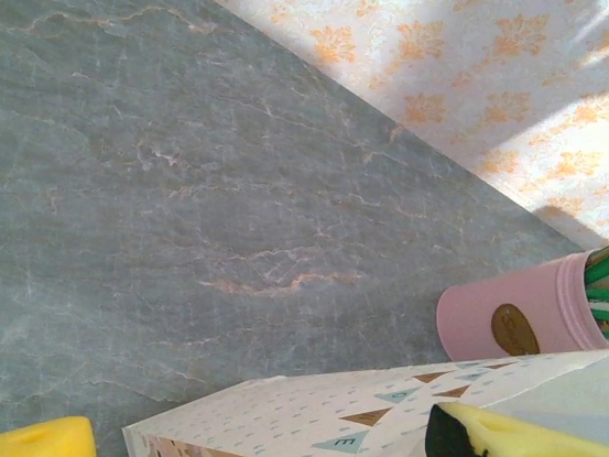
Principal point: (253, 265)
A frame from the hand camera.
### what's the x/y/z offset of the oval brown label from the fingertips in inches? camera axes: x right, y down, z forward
(9.9, 1.3, 12.7)

